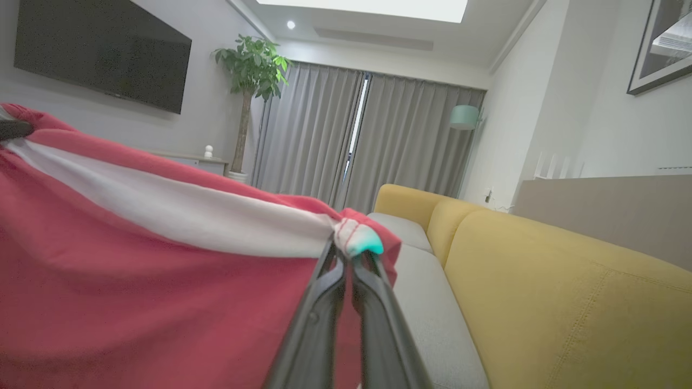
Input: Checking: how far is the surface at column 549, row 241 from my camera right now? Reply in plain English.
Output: Seen from the camera, the surface at column 549, row 241 lies at a depth of 64.3 cm.
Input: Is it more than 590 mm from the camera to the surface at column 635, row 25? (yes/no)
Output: Yes.
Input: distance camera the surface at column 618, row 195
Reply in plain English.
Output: Measured from the camera, the surface at column 618, row 195 is 79.4 cm away.
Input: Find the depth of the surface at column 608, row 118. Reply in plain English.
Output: The surface at column 608, row 118 sits 131.0 cm from the camera.
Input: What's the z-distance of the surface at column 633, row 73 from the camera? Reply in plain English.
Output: The distance from the camera to the surface at column 633, row 73 is 114.3 cm.
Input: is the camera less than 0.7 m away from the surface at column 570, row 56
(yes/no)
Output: No.
